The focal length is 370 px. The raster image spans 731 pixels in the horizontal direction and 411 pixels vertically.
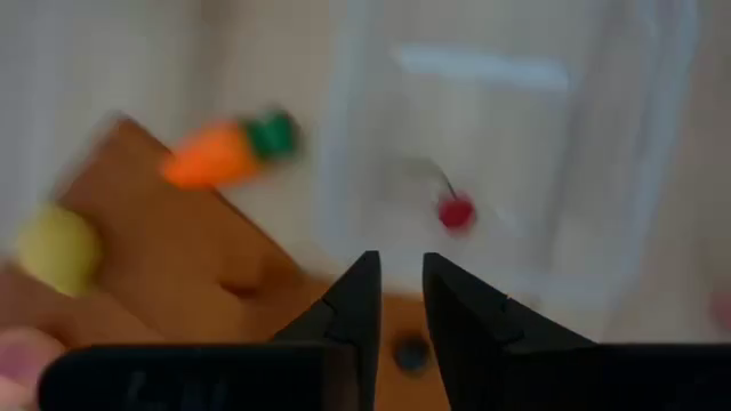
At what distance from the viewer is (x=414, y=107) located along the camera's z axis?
0.841 ft

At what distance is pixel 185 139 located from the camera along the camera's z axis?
268 mm

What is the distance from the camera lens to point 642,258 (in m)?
0.25

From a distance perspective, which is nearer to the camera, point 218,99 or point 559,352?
point 559,352

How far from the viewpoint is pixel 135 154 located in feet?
0.87

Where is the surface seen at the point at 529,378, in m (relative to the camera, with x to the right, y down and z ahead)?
(0.021, 0.023, 0.049)

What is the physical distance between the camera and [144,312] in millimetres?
271

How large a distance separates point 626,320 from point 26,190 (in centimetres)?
44.9

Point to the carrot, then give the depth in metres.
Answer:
(223, 154), 0.229 metres

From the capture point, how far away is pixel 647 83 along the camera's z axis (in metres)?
0.25

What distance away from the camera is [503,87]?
0.827 feet

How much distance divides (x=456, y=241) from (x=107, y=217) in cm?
25.3

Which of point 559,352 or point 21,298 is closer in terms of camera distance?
point 559,352

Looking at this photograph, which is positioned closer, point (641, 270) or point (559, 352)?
point (559, 352)

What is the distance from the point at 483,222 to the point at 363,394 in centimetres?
20.8

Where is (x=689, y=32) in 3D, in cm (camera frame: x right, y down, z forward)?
(21.4, -11.8, 24.4)

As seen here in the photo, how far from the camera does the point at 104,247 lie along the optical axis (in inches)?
10.63

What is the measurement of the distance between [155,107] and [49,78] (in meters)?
0.08
